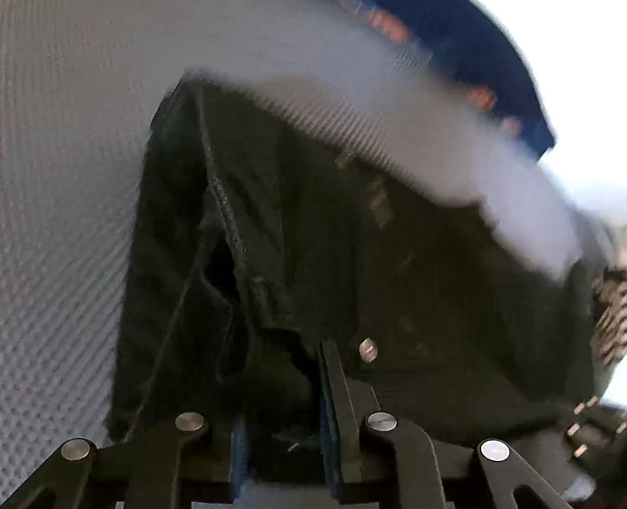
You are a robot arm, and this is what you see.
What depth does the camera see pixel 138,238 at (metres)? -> 0.18
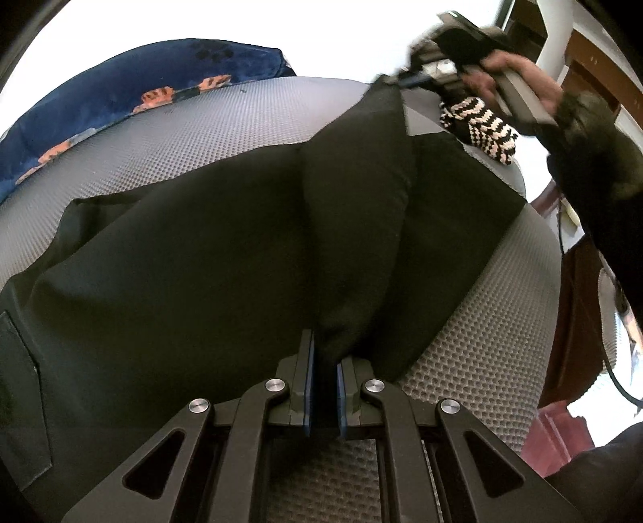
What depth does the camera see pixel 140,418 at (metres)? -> 0.09
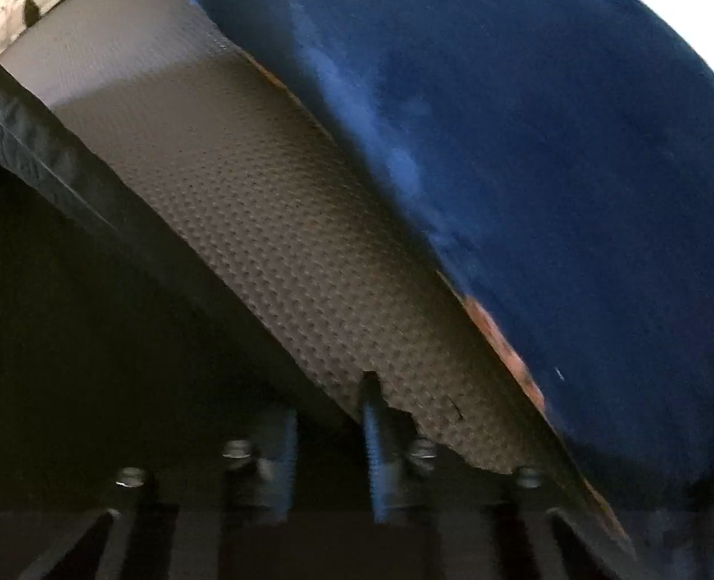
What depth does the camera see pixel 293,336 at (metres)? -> 0.12
